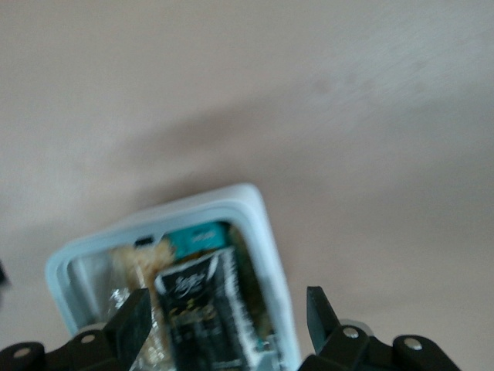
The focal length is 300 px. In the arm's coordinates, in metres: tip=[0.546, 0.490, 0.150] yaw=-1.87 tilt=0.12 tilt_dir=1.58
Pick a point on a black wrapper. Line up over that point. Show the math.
Black wrapper: pixel (196, 301)
Spot straight below the gripper: (236, 273)
Offset right in the image ≈ -0.024 m
Offset up in the image ≈ -0.016 m
Image right, in the arm's axes = (cos(yaw), sin(yaw)) = (cos(-1.87), sin(-1.87)) = (-0.295, -0.956)
Image up, in the arm's axes = (-sin(yaw), cos(yaw)) = (0.956, -0.295)
Move = offset right × image right + offset up × image up = -0.024 × (-0.295, -0.956) + (-0.016) × (0.956, -0.295) = (-0.008, 0.028) m
New position = tip + move = (0.546, 0.490) + (-0.008, 0.028) = (0.538, 0.518) m
Distance to move = √((-0.008)² + 0.028²) = 0.029 m
Lined up already (within 0.02 m)? 0.029 ≥ 0.02, so no
